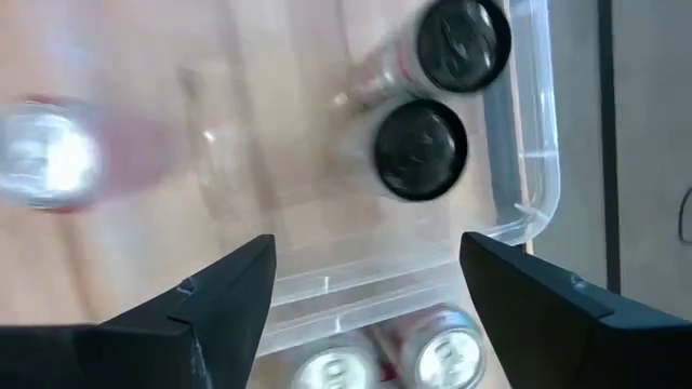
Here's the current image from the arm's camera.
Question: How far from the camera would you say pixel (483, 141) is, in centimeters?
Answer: The depth is 36.3 centimeters.

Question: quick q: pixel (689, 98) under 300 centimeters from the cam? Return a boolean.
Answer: True

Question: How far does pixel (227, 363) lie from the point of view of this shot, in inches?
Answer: 2.8 inches from the camera.

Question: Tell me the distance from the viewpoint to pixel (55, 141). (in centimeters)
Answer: About 17.8 centimeters from the camera.

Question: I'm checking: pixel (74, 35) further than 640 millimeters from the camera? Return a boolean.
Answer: False

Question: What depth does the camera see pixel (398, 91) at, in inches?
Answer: 8.5 inches.

